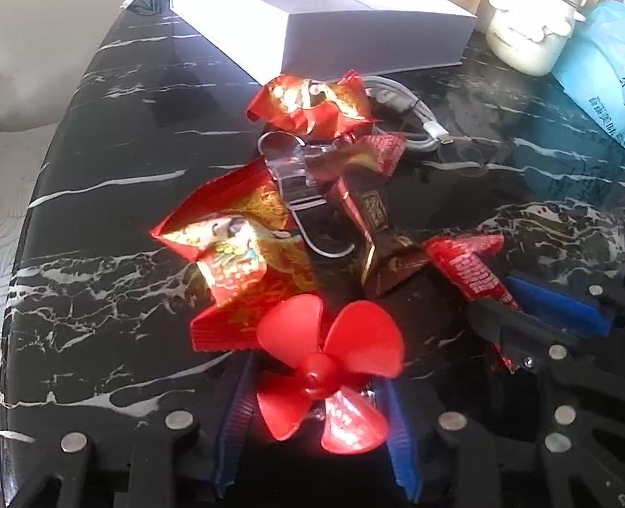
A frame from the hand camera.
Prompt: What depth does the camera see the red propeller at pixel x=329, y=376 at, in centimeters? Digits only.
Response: 10.1

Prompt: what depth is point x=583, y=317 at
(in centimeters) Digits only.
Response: 12.2

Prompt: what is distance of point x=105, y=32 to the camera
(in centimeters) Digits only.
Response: 52.6

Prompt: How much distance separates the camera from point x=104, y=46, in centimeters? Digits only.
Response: 24.9

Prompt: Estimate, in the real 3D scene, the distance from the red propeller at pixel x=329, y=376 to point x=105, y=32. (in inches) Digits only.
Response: 29.7

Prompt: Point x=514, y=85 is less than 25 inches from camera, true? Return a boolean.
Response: True

